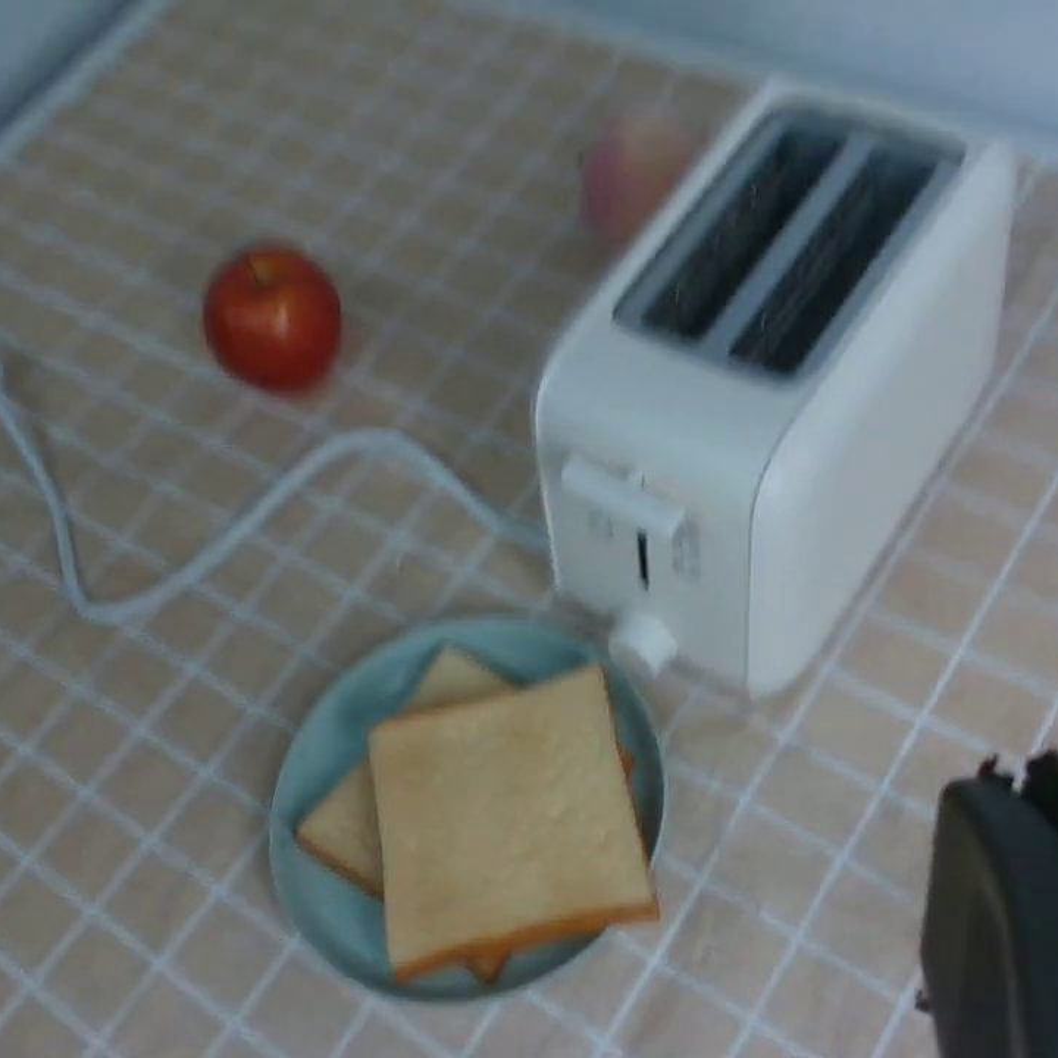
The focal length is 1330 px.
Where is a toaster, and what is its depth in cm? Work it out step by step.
Position in the image: (770, 357)
Edges: (610, 620), (922, 123)
Apparent size = sqrt((922 - 610)^2 + (620 - 123)^2) = 587 px
Real size: about 25.2 cm
Depth = focal length * real size / apparent size = 1330 * 25.2 / 587 = 57.1 cm
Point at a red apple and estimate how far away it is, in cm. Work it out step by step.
Position in the image: (274, 306)
Edges: (272, 244), (272, 391)
Apparent size = 391 - 244 = 147 px
Real size: about 8.4 cm
Depth = focal length * real size / apparent size = 1330 * 8.4 / 147 = 76.0 cm
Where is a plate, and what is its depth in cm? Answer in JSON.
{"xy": [522, 648], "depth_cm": 65.7}
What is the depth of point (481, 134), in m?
0.910
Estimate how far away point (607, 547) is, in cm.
57.7
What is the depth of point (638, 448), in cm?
51.4
